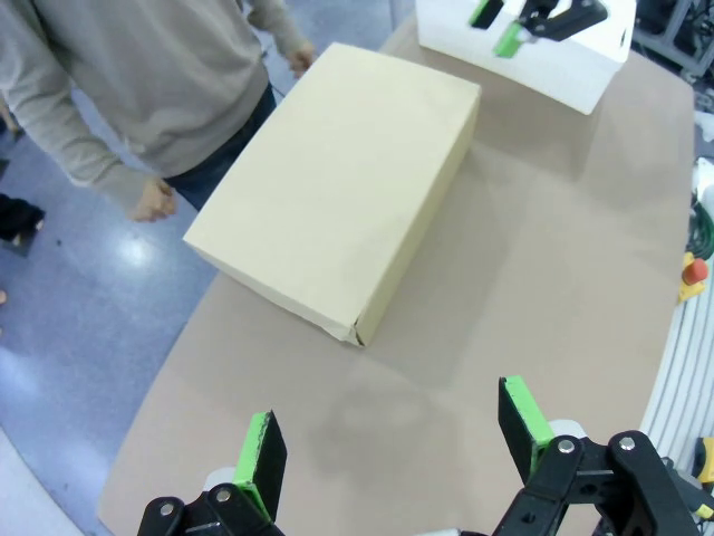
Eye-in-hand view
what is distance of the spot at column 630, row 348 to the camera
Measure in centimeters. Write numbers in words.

Forty-five centimetres

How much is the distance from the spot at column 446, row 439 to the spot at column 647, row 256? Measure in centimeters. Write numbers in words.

Thirty-nine centimetres

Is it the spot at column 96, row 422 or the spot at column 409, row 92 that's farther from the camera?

The spot at column 96, row 422

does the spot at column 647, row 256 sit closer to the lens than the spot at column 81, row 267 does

Yes

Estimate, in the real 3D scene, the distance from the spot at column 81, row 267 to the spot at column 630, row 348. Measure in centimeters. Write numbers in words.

One hundred ninety-seven centimetres

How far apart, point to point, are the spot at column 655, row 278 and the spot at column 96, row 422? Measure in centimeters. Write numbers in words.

One hundred eighty-one centimetres

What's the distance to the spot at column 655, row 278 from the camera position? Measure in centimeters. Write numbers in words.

Forty-eight centimetres

